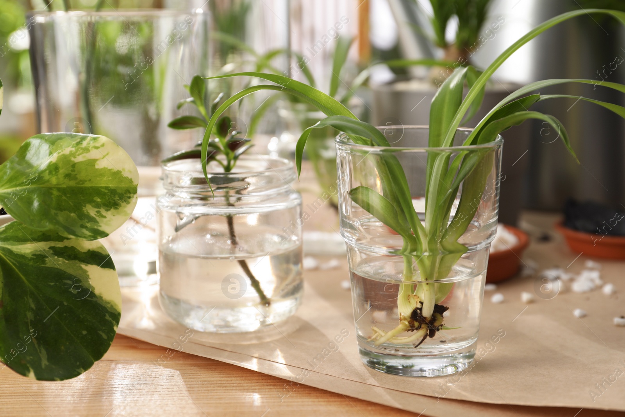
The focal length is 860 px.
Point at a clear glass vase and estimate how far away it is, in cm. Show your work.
Location: (122, 99)
Endpoints: (107, 9), (152, 283)
Apparent size = √((152 - 107)² + (283 - 9)²) = 278 px
Actual size ≈ 17.7 cm
Depth = focal length × actual size / apparent size = 860 × 17.7 / 278 = 54.8 cm
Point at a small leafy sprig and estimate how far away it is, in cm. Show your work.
Location: (216, 154)
Endpoints: (193, 77), (261, 304)
Apparent size = √((261 - 193)² + (304 - 77)²) = 237 px
Actual size ≈ 12.9 cm
Depth = focal length × actual size / apparent size = 860 × 12.9 / 237 = 46.8 cm
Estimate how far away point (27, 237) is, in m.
0.419
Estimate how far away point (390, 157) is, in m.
0.410
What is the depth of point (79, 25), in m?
0.535
